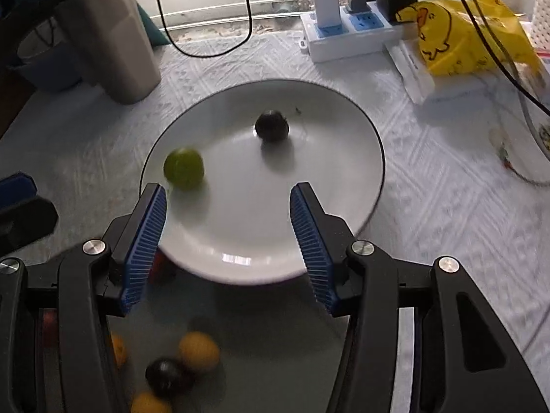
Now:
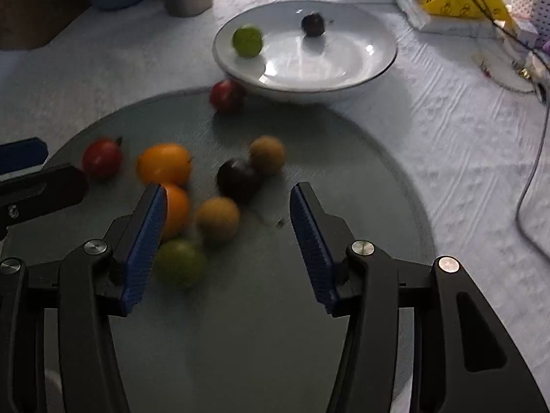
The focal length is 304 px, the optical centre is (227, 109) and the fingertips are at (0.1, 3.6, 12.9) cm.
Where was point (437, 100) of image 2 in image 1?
[435, 233]
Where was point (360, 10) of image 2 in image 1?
[337, 91]
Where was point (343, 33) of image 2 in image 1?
[314, 134]
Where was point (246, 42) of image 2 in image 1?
[180, 174]
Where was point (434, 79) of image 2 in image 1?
[435, 193]
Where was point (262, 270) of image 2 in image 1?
out of view
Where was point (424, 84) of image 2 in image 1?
[421, 207]
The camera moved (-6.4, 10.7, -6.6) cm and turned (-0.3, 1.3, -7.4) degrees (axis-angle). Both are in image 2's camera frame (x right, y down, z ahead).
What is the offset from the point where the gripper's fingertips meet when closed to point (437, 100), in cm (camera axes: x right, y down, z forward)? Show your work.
Match in image 1: (435, 233)
Lens distortion: too large to triangulate
Depth ≈ 22.5 cm
Right of the camera ≈ 18.8 cm
Down from the camera ≈ -0.8 cm
Offset = (right, down, depth) − fingertips = (18.8, -0.8, 22.5) − (0.1, 3.6, 12.9) = (18.7, -4.4, 9.6) cm
Would closing now pinch that exact spot? no
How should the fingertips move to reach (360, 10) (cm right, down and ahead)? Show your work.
Match in image 1: (337, 91)
Lens distortion: too large to triangulate
Depth ≈ 30.0 cm
Right of the camera ≈ 14.8 cm
Down from the camera ≈ -11.0 cm
Offset = (right, down, depth) − fingertips = (14.8, -11.0, 30.0) − (0.1, 3.6, 12.9) = (14.7, -14.6, 17.1) cm
Would closing now pinch that exact spot? no
